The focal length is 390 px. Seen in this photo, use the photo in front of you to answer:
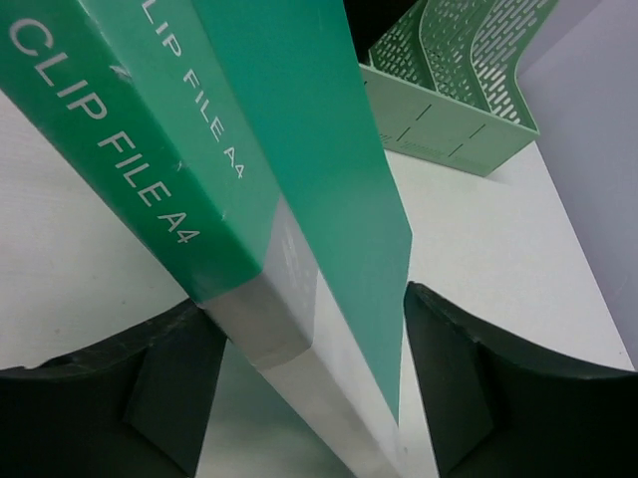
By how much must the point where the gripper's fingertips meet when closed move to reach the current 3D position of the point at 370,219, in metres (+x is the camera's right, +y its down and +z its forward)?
(0.029, -0.030, 0.061)

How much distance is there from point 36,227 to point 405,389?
0.972ft

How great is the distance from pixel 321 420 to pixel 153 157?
0.362ft

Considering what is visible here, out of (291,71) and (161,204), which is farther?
(291,71)

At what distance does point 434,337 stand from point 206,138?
0.08 meters

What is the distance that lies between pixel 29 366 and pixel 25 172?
0.13m

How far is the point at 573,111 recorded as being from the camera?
66.6cm

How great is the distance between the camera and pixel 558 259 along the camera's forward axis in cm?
52.1

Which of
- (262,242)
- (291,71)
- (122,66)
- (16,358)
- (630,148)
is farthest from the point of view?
(630,148)

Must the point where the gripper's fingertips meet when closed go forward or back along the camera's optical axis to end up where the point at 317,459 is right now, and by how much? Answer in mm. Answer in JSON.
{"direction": "forward", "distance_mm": 115}

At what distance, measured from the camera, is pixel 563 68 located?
0.70m

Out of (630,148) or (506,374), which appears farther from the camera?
(630,148)

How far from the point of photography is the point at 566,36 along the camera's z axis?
0.70 meters

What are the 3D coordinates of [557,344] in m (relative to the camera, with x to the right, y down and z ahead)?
(0.273, 0.120, 0.437)

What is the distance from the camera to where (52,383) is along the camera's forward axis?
0.06m

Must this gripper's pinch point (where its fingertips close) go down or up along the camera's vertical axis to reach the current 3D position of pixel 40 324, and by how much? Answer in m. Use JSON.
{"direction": "down", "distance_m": 0.031}

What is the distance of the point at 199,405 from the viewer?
0.389 feet

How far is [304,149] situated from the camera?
5.66 inches

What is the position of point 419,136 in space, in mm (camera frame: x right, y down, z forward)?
(119, -115, 448)

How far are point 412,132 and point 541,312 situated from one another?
256 mm

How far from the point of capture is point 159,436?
3.53 inches

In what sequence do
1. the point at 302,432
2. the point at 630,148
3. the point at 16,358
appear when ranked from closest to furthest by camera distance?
the point at 16,358, the point at 302,432, the point at 630,148

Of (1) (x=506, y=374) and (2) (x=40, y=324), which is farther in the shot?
(2) (x=40, y=324)

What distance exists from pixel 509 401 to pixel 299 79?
0.13 m

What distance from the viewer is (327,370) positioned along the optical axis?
12.3 cm

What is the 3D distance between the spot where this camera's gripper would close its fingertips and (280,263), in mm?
46

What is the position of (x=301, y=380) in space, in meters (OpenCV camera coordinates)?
(-0.004, 0.045, 0.123)
